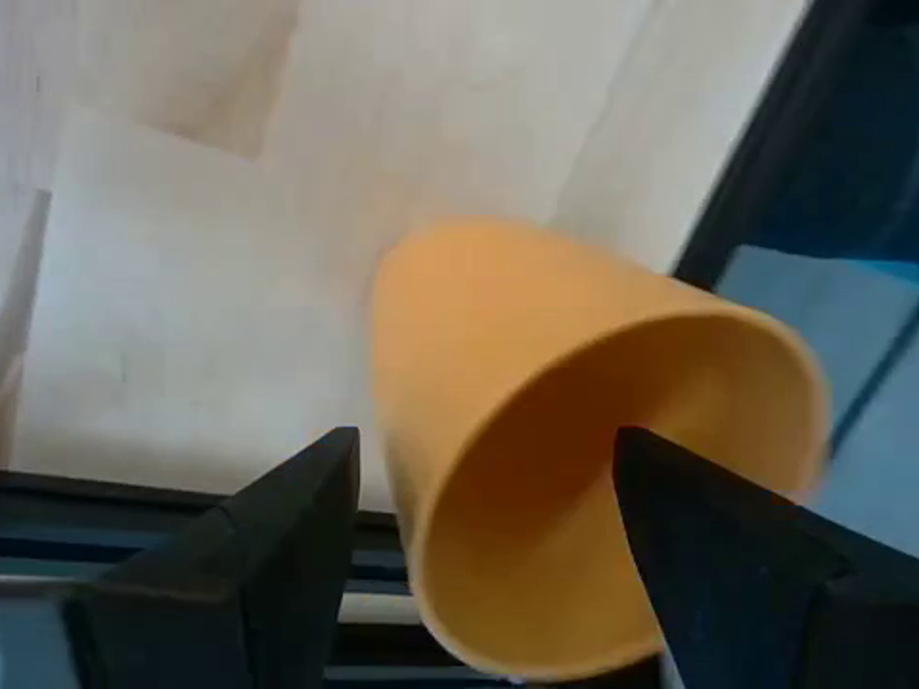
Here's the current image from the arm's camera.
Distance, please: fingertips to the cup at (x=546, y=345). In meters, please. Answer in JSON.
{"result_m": 0.026}
